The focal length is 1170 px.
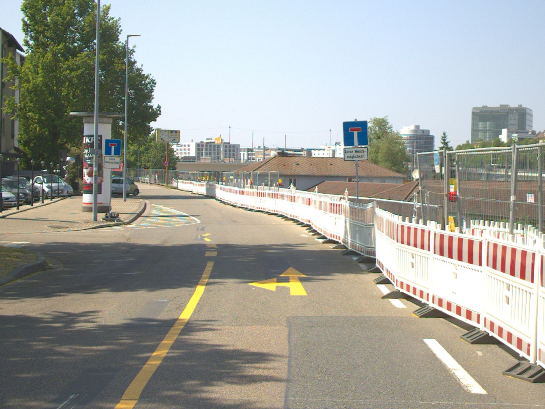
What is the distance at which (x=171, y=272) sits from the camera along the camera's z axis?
20188 millimetres

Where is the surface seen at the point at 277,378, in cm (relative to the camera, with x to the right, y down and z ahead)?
(4, 137, 928)

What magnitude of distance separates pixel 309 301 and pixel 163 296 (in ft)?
7.13

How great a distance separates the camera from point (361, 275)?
771 inches

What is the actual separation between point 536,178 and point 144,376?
492cm

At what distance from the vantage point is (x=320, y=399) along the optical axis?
8.37 meters

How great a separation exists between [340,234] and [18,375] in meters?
19.2

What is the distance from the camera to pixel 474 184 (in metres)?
15.1

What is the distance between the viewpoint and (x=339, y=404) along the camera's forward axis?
8.26 metres

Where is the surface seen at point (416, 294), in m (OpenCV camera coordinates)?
(1.85, 1.15, 14.98)

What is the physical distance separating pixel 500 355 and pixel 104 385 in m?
3.89

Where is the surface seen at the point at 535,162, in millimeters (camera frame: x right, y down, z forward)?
(2840, -448, 12573)

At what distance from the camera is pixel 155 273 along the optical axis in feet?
66.0

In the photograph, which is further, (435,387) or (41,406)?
(435,387)

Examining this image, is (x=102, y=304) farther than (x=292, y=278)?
No

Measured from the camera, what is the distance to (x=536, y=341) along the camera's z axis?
31.8ft

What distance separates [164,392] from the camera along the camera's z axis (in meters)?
8.63

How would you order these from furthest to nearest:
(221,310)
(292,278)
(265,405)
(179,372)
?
(292,278) > (221,310) > (179,372) > (265,405)

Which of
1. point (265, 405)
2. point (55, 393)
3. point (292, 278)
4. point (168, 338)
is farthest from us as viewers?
point (292, 278)

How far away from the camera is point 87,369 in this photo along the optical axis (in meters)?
9.86

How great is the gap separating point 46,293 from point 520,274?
342 inches

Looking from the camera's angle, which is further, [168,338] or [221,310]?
[221,310]

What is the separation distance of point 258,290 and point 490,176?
4.31 m
